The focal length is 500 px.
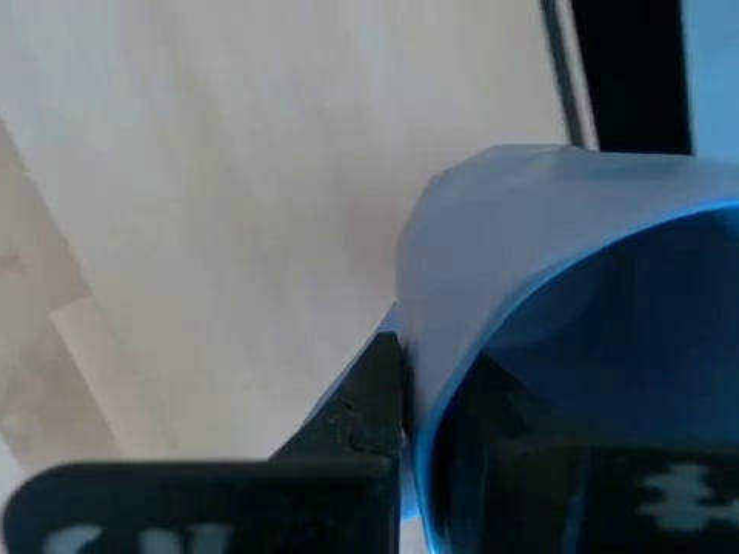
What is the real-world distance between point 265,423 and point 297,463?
0.181 m

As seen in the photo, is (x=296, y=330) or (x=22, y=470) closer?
(x=296, y=330)

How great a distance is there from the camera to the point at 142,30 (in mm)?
167

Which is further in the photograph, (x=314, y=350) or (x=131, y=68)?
(x=314, y=350)

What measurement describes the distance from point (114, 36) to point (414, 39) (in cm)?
10.5

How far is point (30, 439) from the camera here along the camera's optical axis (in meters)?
0.235

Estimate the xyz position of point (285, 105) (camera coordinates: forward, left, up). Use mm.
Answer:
(179, 31, 62)

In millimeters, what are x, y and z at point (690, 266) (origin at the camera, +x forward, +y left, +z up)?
(129, -82, 3)

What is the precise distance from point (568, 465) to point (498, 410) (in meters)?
0.027

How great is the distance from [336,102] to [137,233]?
0.088 metres

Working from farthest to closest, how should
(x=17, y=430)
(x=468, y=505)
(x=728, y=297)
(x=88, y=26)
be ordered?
1. (x=17, y=430)
2. (x=88, y=26)
3. (x=728, y=297)
4. (x=468, y=505)

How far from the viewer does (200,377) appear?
0.197m

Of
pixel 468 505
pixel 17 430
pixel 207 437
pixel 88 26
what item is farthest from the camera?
pixel 17 430

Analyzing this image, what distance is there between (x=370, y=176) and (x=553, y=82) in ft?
0.263

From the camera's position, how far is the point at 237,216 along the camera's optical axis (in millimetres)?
185

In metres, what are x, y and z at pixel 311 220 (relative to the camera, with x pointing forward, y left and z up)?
(0.190, 0.022, 0.021)

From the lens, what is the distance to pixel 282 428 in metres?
0.208

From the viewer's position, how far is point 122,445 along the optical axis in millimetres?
244

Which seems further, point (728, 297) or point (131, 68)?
point (131, 68)

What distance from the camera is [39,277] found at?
8.62 inches

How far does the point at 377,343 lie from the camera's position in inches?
3.80

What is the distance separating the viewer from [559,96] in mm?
196

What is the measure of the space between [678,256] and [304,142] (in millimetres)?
125
